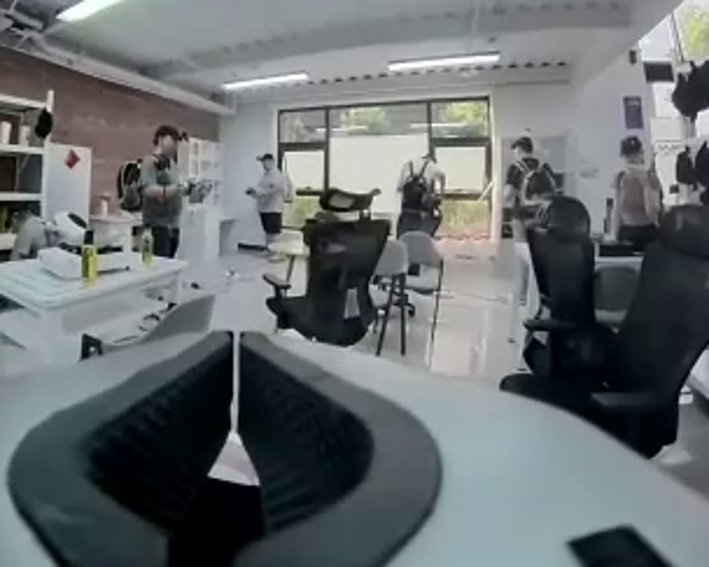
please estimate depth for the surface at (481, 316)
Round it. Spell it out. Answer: Three hundred fifty-two centimetres.
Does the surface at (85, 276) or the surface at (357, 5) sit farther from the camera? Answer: The surface at (357, 5).
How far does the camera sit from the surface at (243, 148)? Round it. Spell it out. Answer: Four hundred ninety-nine centimetres.
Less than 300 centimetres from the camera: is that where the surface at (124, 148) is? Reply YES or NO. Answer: NO.
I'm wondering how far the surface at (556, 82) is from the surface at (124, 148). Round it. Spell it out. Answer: Five hundred eighty-seven centimetres.
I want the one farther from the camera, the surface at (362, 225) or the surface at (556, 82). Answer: The surface at (556, 82).
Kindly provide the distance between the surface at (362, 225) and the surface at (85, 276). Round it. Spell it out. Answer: One hundred thirty-two centimetres.
